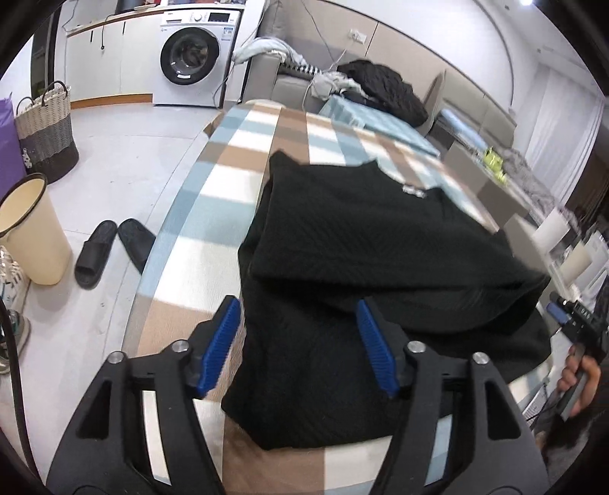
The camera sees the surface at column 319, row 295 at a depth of 185 mm.
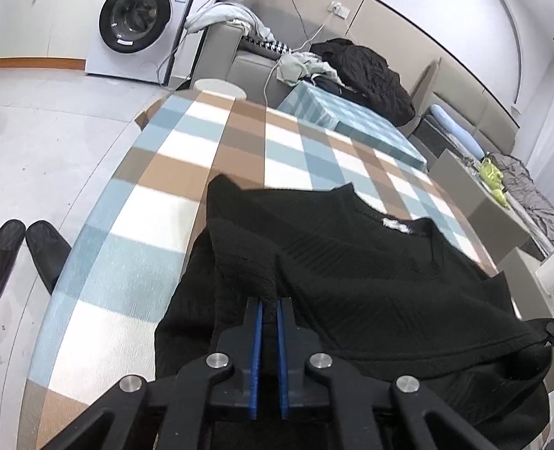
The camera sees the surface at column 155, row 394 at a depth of 63 mm.
